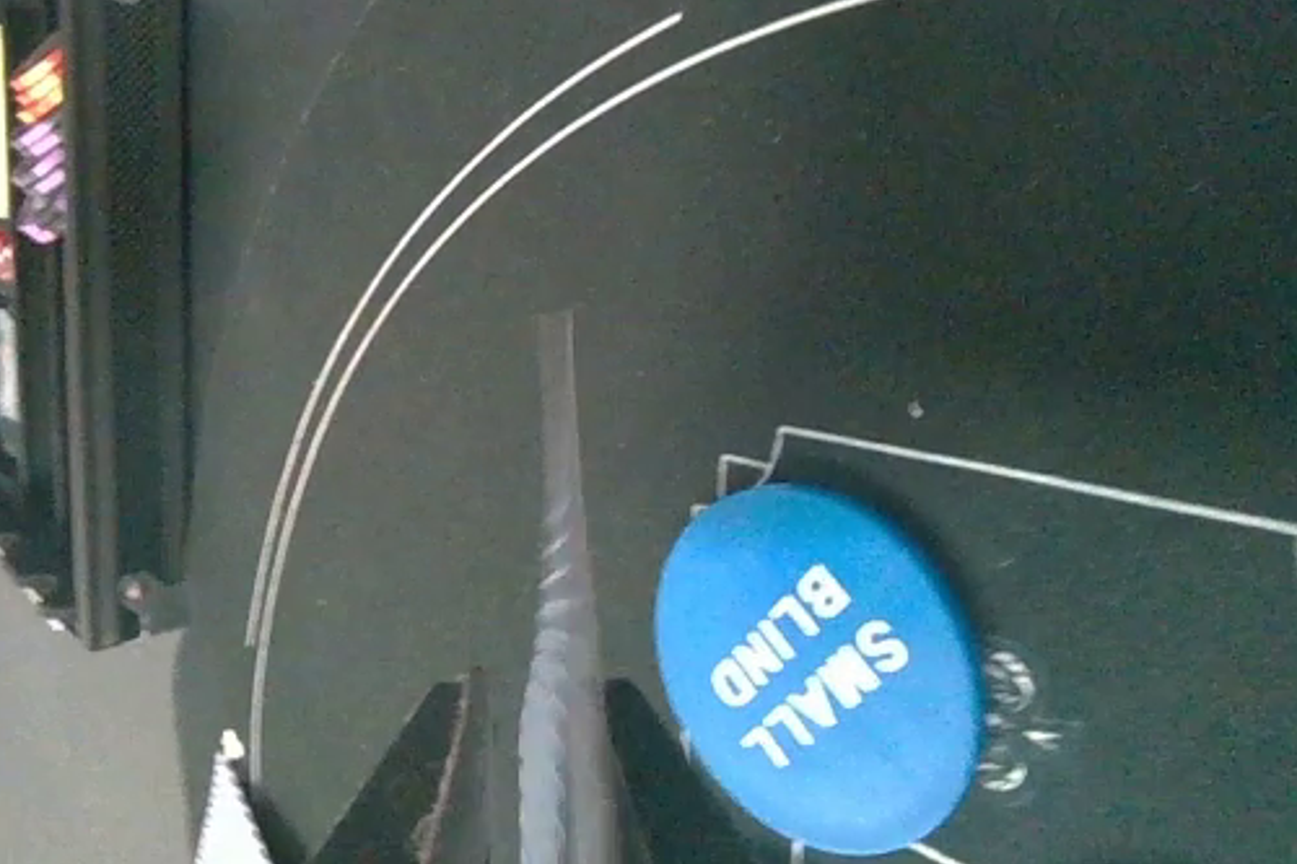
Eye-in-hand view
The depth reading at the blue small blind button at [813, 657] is 13 centimeters.
